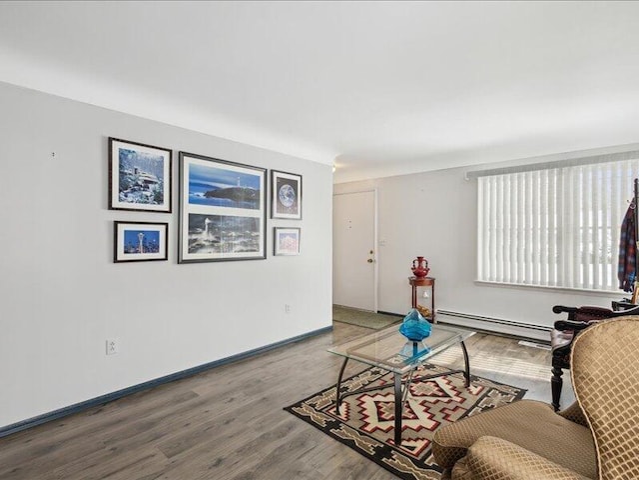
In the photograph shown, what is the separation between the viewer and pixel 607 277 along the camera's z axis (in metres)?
3.65

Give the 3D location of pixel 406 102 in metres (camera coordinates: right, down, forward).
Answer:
(0.71, -1.12, 2.81)

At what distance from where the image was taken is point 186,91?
2.61 metres

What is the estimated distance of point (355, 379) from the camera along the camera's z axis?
298 centimetres

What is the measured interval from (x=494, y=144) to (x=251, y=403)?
3777 mm

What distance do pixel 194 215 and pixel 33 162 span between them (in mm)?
1176

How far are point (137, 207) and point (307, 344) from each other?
7.70 ft

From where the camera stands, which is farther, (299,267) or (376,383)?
(299,267)

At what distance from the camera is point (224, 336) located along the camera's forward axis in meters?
3.39

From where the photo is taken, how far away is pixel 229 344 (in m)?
3.43

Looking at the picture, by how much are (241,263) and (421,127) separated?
229cm

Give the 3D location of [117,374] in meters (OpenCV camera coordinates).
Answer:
(-1.55, 1.03, 2.65)

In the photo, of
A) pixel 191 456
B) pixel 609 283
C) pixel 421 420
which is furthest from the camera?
pixel 609 283

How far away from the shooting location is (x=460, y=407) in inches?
98.1

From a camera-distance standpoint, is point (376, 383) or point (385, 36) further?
point (376, 383)

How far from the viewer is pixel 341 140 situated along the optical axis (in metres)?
3.90

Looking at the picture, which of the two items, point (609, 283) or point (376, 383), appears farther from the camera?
point (609, 283)

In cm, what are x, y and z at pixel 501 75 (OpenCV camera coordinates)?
(124, -111, 234)

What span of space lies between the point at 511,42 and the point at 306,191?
2.70 metres

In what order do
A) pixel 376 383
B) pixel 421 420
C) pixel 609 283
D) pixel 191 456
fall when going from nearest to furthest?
pixel 191 456
pixel 421 420
pixel 376 383
pixel 609 283

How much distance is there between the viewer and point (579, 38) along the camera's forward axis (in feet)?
6.21

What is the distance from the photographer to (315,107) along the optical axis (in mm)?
2926

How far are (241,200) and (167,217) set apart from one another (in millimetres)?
792
